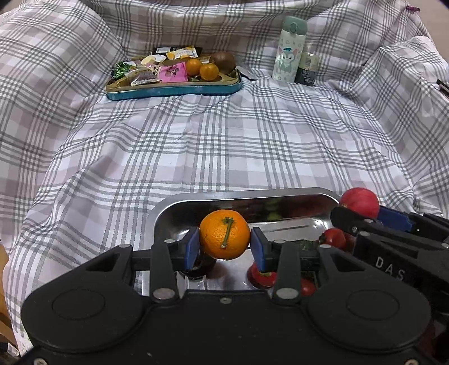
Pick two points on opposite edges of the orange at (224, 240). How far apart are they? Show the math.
True span ≈ 3.8 cm
Edge pixels: (224, 209), (224, 259)
Apparent span = 259 - 209 = 50 px
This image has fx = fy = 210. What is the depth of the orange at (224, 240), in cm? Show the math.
Distance = focal length · true span / apparent span = 210 · 3.8 / 50 = 16.0 cm
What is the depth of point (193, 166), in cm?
28.2
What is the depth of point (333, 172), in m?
0.288
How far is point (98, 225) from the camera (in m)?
0.201
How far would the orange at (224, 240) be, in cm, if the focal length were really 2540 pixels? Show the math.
Distance = focal length · true span / apparent span = 2540 · 3.8 / 50 = 193.0 cm
